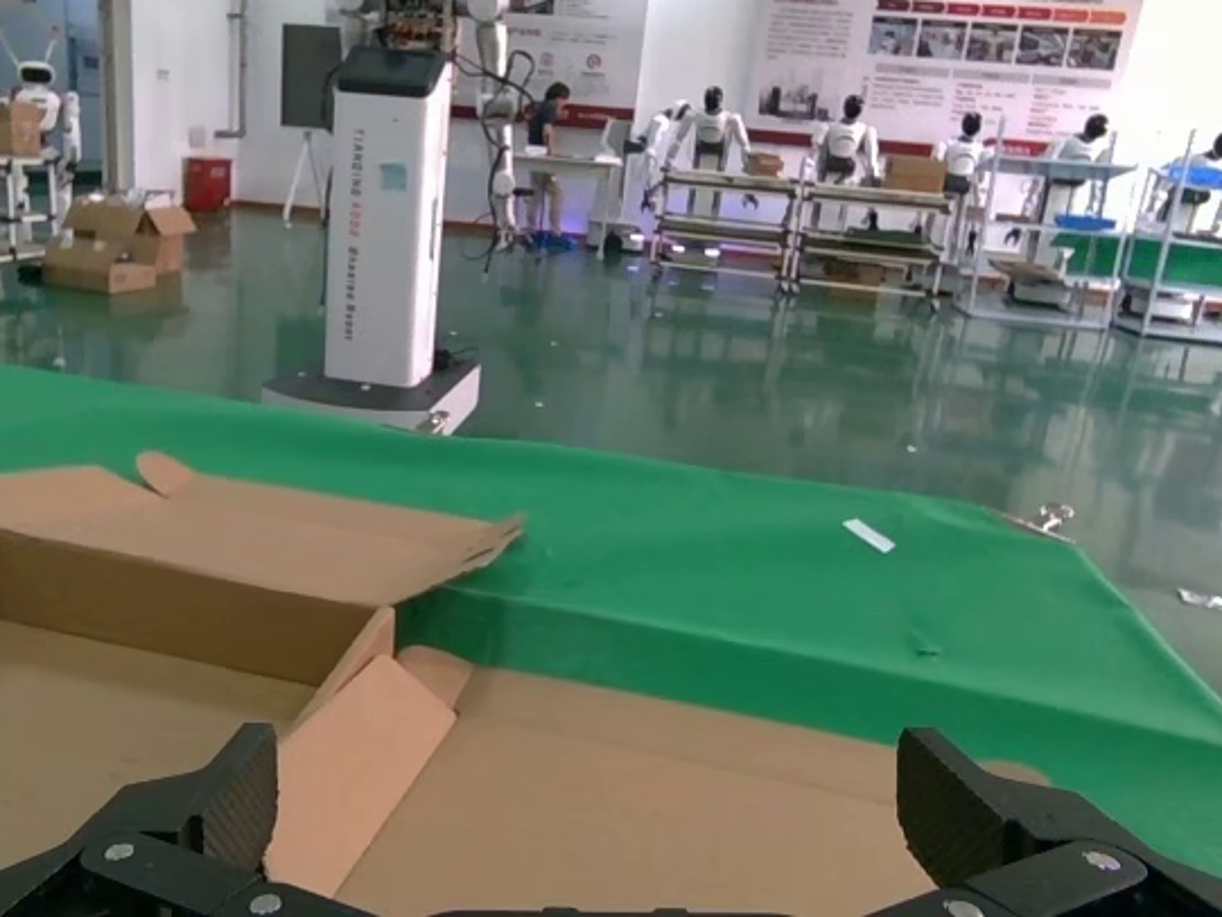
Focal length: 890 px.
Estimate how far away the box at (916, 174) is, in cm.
563.2
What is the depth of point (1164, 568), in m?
2.509
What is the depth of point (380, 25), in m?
2.576
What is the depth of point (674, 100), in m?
6.473
